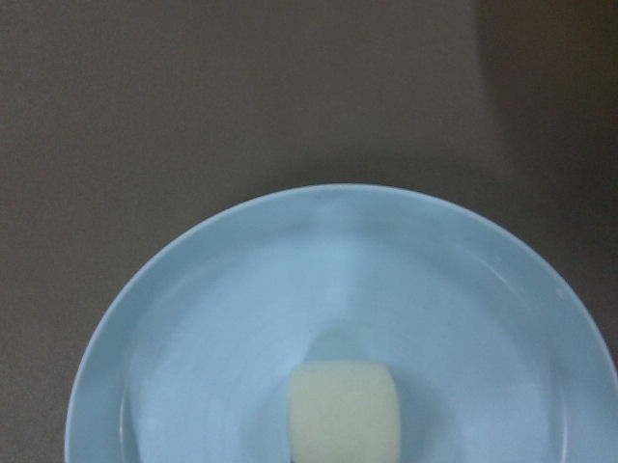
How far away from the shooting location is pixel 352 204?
14.5 cm

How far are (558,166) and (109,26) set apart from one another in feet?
0.540

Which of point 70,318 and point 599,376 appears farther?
point 70,318

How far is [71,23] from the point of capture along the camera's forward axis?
0.513 feet

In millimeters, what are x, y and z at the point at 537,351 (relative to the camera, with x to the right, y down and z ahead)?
(78, 40, 153)

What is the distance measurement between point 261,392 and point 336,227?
6.6 centimetres

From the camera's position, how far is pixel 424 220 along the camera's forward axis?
146mm

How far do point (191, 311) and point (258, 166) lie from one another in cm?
5.6

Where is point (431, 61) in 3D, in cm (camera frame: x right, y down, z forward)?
(4.2, -6.0, 15.5)

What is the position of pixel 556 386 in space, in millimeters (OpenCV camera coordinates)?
(85, 52, 154)

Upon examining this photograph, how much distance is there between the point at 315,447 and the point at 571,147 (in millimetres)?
134

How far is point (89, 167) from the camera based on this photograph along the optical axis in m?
0.161

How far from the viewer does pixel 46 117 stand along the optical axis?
0.159 metres

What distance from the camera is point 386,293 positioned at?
0.158 meters

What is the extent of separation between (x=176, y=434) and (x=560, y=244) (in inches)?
6.07

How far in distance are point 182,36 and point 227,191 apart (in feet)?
0.183

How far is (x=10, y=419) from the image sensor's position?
16.9cm

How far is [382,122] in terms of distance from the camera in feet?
0.517

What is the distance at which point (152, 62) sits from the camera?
6.19 inches
